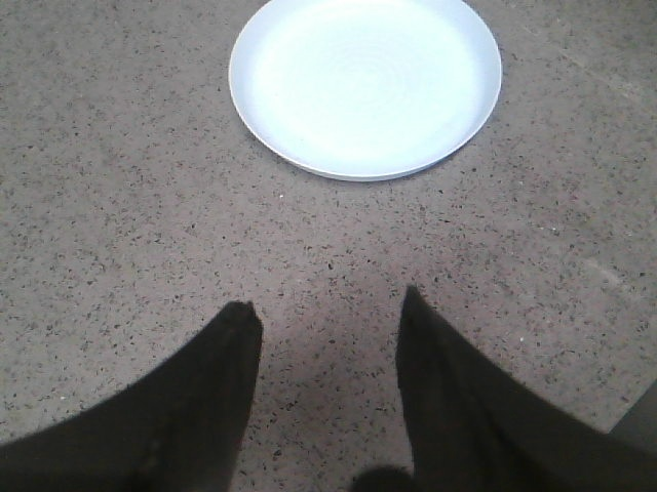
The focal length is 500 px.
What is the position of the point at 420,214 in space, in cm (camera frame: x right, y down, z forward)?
(5.6, -0.5, 30.9)

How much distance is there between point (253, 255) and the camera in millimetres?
302

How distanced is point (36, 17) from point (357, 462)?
41.3 cm

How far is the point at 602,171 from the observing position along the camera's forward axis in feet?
1.041

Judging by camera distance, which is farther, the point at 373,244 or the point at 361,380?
the point at 373,244

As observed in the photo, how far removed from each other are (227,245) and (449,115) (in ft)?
0.557

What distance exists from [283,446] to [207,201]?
15.3 cm

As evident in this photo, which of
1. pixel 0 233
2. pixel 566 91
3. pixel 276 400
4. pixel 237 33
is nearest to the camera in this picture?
pixel 276 400

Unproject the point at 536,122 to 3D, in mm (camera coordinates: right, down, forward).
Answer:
(138, -67, 338)

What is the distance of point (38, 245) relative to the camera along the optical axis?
0.312m

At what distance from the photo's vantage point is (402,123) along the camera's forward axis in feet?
1.110

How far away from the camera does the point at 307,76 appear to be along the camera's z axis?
1.188 feet

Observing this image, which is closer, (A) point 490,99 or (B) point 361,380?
(B) point 361,380

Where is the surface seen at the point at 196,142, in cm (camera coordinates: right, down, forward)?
(-9.0, -5.5, 34.3)

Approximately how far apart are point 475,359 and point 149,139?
1.005 ft

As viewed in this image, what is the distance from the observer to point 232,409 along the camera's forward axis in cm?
10.0

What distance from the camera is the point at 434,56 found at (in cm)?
36.6

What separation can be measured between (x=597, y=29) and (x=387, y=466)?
1.108ft

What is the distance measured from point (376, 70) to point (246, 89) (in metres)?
0.093

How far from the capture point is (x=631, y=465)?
0.063 meters

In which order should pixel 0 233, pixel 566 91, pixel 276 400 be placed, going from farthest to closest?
pixel 566 91 > pixel 0 233 > pixel 276 400

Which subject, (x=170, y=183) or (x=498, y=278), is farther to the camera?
(x=170, y=183)

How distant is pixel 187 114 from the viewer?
1.168 feet
